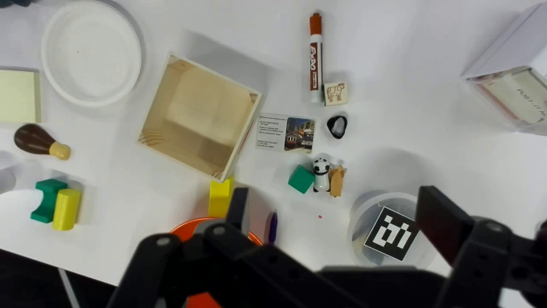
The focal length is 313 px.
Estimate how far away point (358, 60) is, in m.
0.448
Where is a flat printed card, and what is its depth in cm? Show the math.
Position in the image: (285, 133)
Endpoints: (257, 130), (313, 137)
Span in pixels = √((313 − 257)² + (137 − 130)²) = 56 px
True span ≈ 8.5 cm
Depth = focal length × true span ÷ span in pixels = 313 × 8.5 ÷ 56 = 47.5 cm
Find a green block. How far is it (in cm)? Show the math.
Position in the image: (301, 179)
Endpoints: (295, 189), (308, 170)
Span in pixels = √((308 − 295)² + (189 − 170)²) = 23 px
True span ≈ 3.4 cm
Depth = focal length × true span ÷ span in pixels = 313 × 3.4 ÷ 23 = 46.3 cm
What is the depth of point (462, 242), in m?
0.123
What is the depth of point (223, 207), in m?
0.466
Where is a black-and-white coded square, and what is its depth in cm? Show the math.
Position in the image: (390, 232)
Endpoints: (373, 224), (412, 244)
Span in pixels = √((412 − 373)² + (244 − 224)²) = 44 px
True span ≈ 5.7 cm
Depth = focal length × true span ÷ span in pixels = 313 × 5.7 ÷ 44 = 40.5 cm
